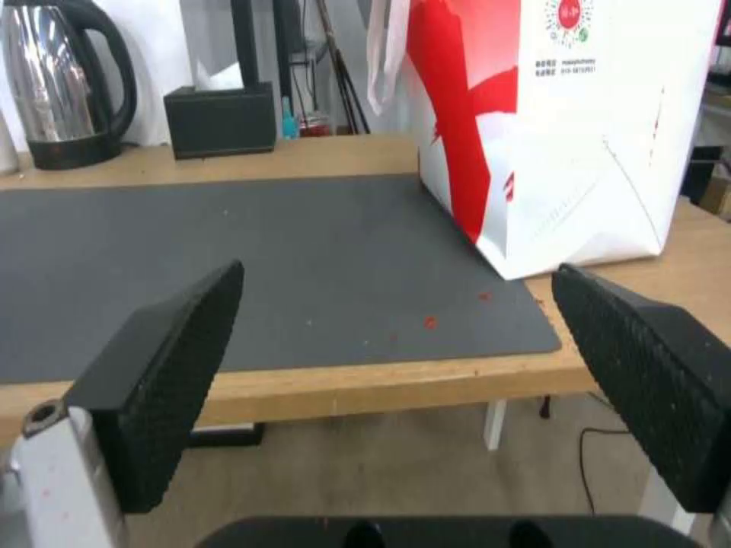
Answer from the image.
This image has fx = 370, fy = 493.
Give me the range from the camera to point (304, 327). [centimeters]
About 34.2 cm.
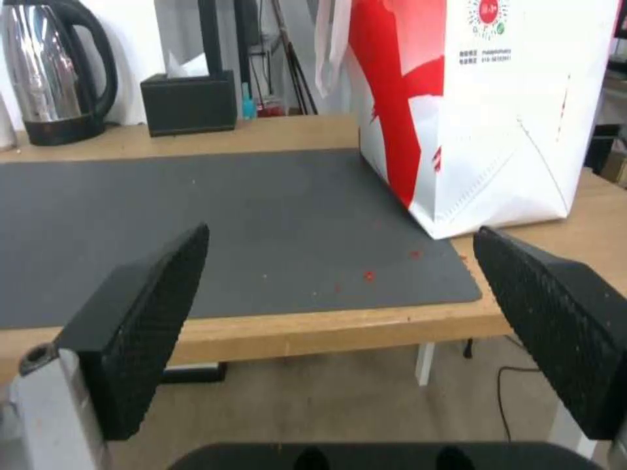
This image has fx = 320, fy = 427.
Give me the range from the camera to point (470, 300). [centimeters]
About 31.2 cm.
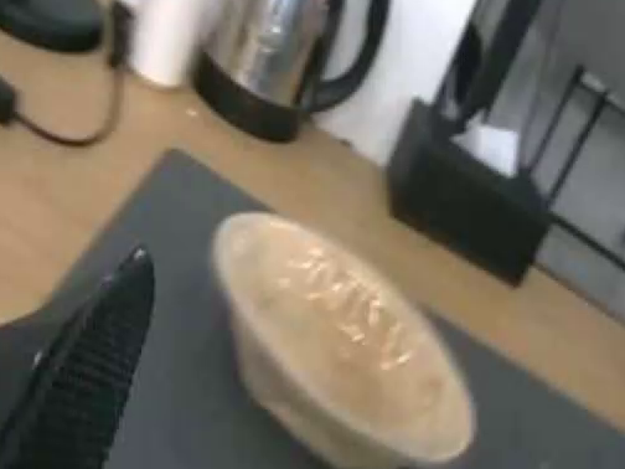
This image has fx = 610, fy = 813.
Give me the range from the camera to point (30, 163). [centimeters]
About 49.6 cm.
